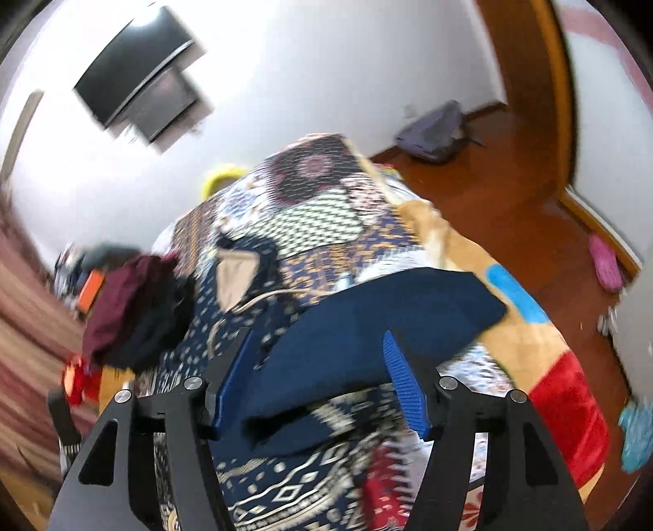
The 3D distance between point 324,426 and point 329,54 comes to 1.534 m.
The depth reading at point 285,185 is 0.658 m.
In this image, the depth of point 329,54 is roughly 1.028 m.
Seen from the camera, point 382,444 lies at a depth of 0.153 m.
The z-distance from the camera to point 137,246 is 1.471 m.
